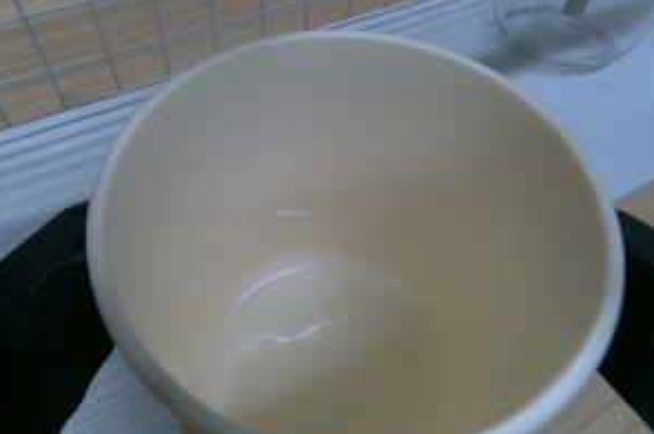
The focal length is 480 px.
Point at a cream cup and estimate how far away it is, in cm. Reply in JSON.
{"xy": [349, 246], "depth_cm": 13.1}
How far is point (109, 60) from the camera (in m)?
0.216
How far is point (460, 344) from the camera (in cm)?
10.0
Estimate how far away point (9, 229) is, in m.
0.179
